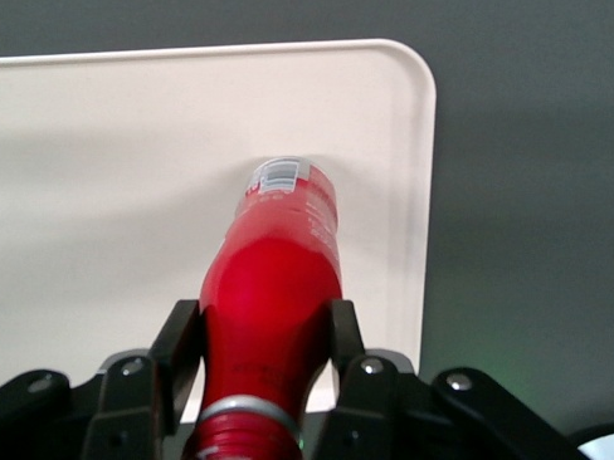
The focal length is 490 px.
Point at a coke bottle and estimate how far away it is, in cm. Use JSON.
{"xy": [272, 285], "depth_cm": 13.5}
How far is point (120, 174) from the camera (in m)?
0.29
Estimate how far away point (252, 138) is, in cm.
28.9
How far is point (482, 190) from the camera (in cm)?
30.9
